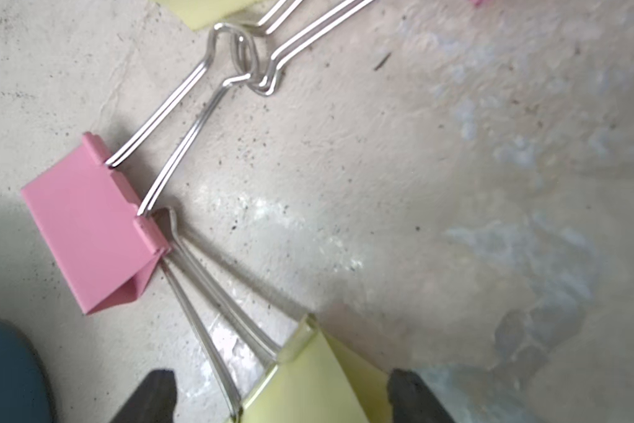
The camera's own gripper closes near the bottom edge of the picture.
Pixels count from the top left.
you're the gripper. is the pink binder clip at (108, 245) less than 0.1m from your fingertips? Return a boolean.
True
